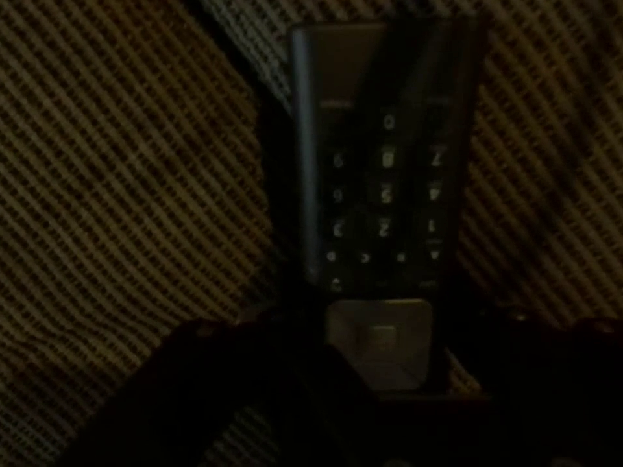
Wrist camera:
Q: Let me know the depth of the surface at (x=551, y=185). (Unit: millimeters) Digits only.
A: 157
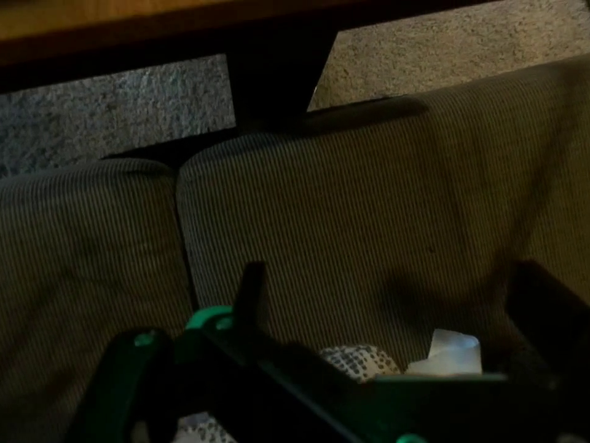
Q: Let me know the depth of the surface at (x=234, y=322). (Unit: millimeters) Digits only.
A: 117
